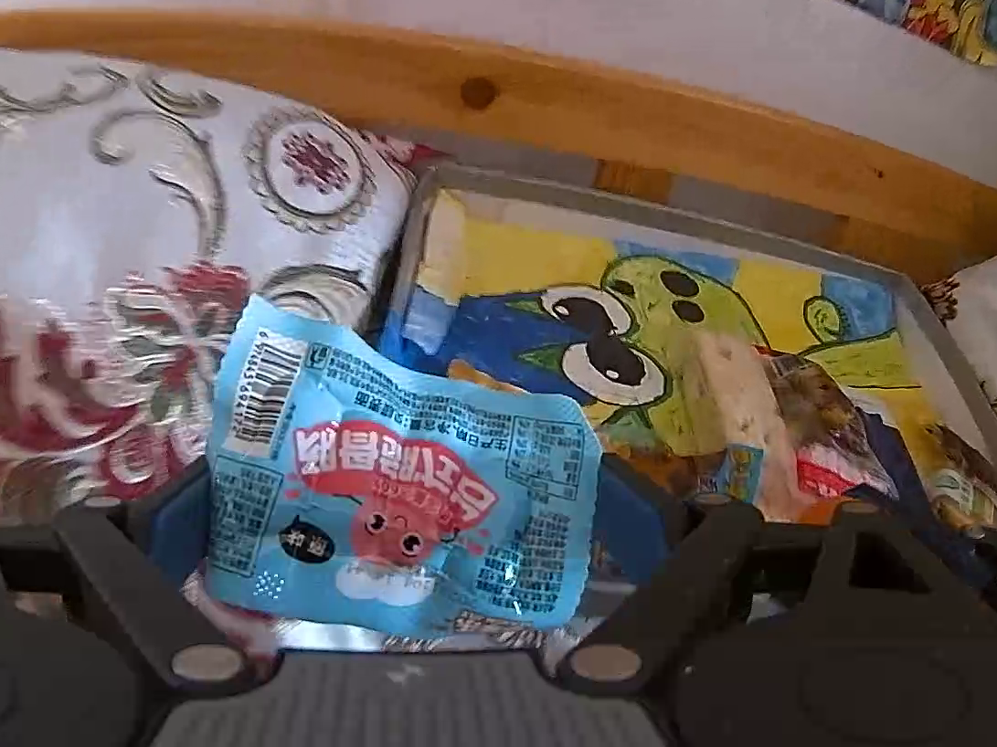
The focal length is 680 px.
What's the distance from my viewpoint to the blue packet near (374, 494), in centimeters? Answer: 13.5 cm
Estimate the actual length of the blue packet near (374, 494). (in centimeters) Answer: 8.2 cm
